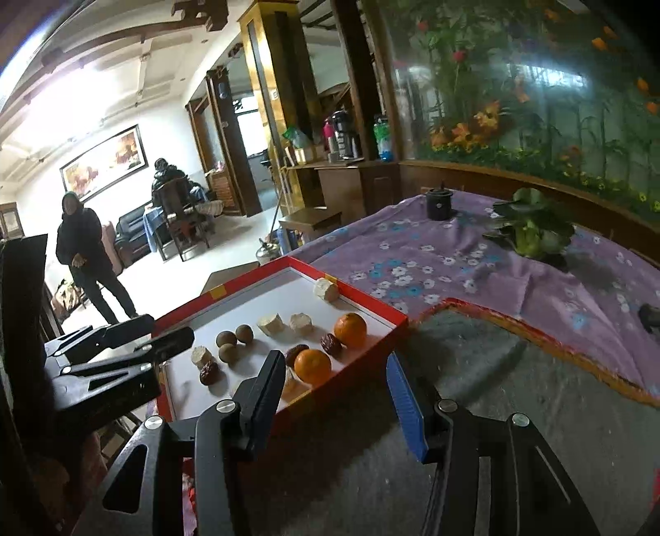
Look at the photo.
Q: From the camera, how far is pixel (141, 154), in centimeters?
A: 313.8 cm.
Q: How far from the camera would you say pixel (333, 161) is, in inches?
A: 63.9 in.
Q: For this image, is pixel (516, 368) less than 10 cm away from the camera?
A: No.
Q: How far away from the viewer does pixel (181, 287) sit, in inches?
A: 85.2 in.
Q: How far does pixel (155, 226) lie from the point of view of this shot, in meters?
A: 2.738 m.
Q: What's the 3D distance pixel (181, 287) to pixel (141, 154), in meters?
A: 3.354 m.
